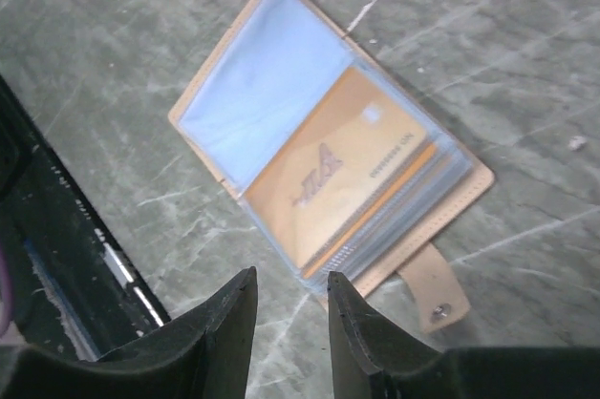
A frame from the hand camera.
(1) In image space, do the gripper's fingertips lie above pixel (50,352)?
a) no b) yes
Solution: b)
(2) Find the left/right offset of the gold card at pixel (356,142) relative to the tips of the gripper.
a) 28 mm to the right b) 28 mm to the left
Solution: a)
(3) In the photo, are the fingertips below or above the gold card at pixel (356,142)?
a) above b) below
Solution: b)
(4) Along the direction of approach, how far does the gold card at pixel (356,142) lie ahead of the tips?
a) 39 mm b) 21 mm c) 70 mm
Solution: c)
